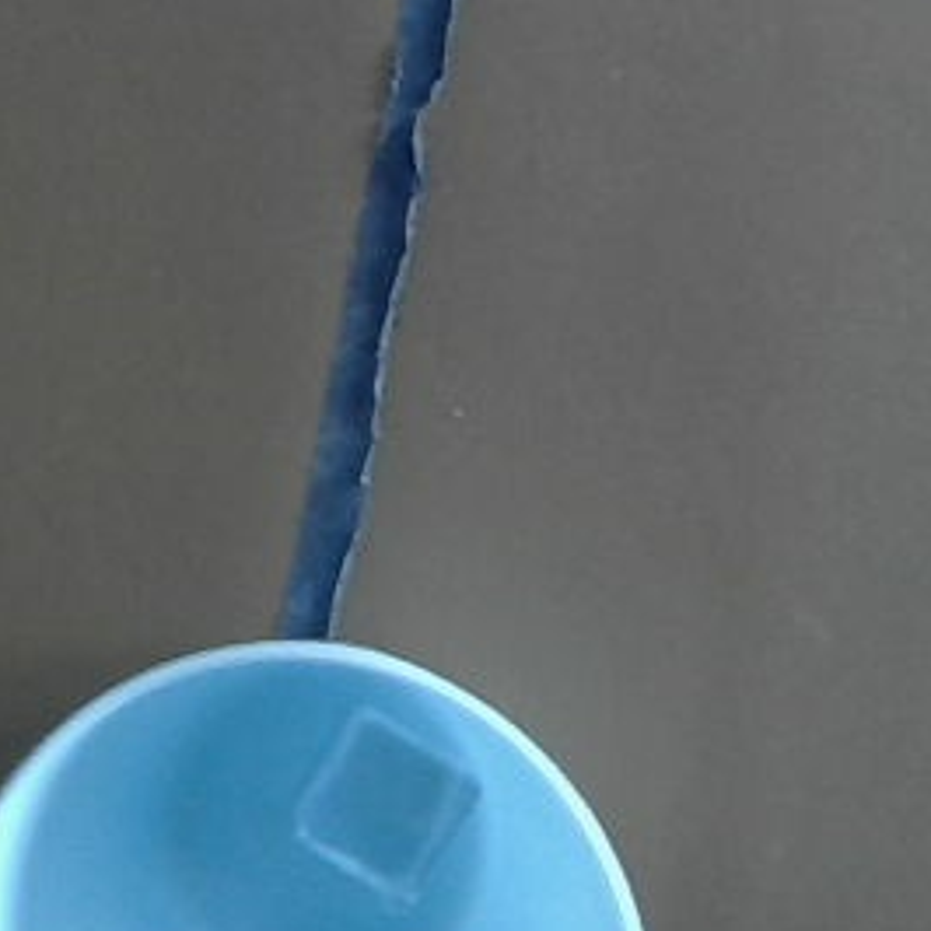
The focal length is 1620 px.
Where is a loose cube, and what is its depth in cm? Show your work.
Position in the image: (383, 813)
Opposite edges: (319, 769), (444, 846)
Size in pixels = √((444 - 319)² + (846 - 769)²) = 147 px
Real size ≈ 2.2 cm
Distance from the camera = focal length × real size / size in pixels = 1620 × 2.2 / 147 = 24.2 cm
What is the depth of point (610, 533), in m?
0.259
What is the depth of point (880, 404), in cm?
25.9
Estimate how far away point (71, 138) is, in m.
0.272
